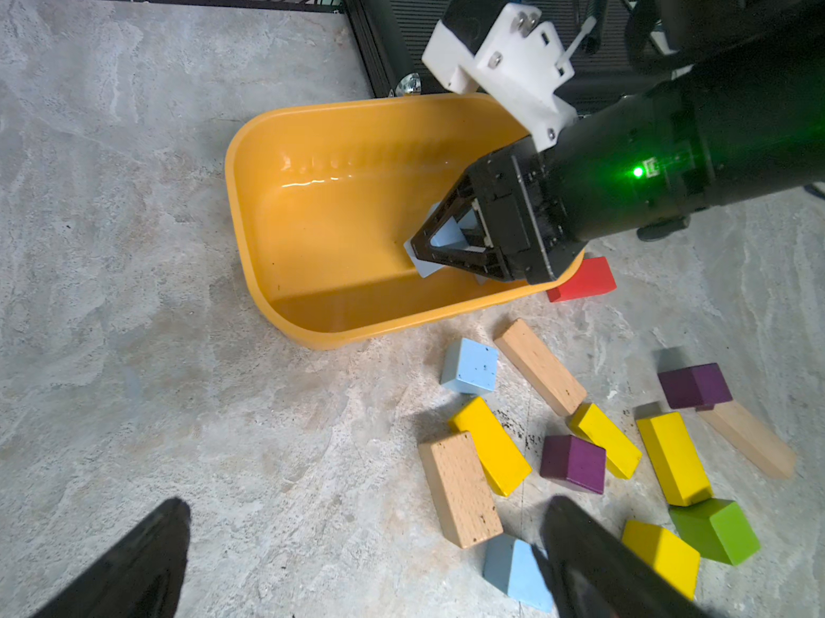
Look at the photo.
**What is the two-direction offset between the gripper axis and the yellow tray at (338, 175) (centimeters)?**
left 2.4 and up 4.2

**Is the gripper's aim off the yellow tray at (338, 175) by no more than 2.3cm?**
no

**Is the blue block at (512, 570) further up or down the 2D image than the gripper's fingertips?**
down

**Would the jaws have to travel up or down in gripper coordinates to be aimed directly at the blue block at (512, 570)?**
down

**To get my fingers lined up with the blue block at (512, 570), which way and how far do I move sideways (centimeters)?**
right 8.8

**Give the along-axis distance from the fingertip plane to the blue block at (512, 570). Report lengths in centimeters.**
6.2

